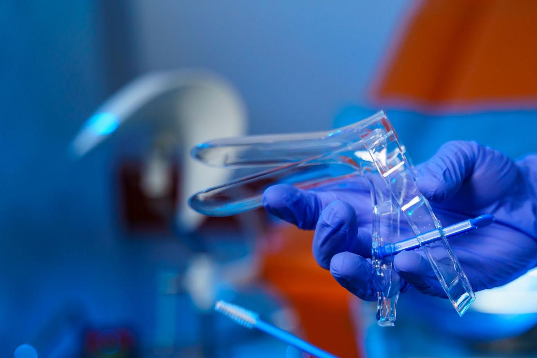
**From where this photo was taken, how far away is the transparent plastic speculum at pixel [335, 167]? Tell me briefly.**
44.5cm from the camera.

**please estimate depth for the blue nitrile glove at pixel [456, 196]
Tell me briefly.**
About 45.2cm.

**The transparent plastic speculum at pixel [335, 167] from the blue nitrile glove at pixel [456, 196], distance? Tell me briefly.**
Around 6.5cm, point to point.

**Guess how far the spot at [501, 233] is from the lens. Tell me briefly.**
Looks like 45.3cm.

